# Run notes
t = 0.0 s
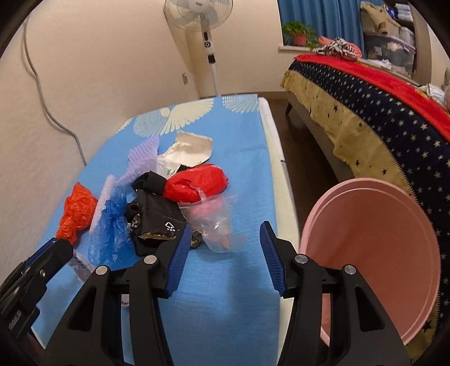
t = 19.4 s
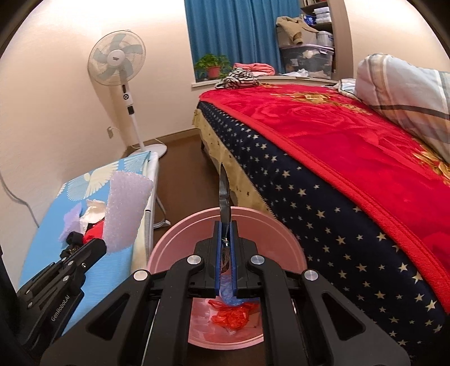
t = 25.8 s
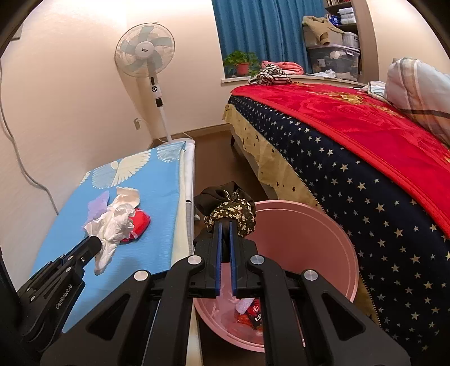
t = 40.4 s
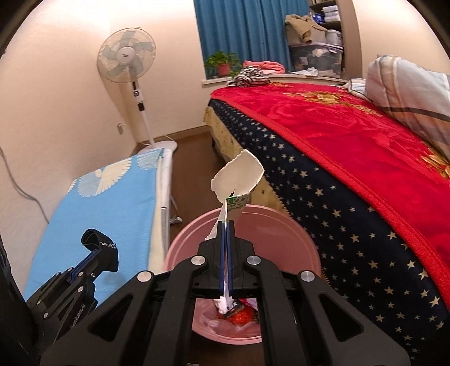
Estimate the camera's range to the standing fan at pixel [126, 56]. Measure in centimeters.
77.3

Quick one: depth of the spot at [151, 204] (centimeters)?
36.5

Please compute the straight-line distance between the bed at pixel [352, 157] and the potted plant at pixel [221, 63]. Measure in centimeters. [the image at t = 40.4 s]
171.4

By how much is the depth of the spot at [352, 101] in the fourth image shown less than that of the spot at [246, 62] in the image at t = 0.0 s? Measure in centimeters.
65.4

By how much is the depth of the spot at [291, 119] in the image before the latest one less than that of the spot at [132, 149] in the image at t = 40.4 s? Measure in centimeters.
104.3

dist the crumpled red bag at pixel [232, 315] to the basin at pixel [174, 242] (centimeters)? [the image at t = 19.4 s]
24.5

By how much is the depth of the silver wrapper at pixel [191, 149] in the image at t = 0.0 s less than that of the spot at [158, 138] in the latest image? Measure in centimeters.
124.0

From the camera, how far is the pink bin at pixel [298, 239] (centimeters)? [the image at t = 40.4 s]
27.7

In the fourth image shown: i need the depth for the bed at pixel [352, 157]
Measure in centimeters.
19.5

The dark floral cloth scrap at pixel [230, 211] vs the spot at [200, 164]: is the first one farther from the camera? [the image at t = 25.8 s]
nope

